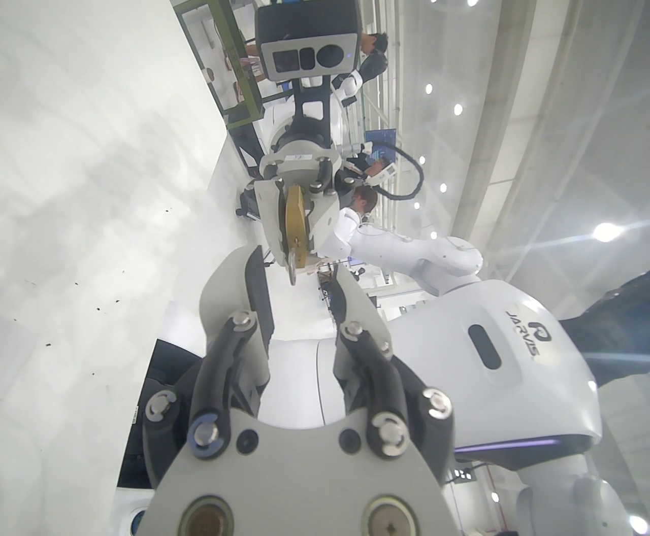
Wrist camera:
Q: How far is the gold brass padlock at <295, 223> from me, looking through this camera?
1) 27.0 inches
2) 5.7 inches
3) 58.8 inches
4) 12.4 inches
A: 2)
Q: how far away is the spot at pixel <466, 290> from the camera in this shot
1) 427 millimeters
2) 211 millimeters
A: 1)
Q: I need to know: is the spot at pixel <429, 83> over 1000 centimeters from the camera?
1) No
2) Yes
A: 1)
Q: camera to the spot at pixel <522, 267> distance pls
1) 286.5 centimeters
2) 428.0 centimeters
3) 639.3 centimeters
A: 2)
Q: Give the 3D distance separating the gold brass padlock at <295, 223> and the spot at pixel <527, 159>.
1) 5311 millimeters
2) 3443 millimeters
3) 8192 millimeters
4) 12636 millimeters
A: 1)
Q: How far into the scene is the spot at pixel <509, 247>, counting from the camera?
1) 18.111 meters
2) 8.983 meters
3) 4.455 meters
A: 3)
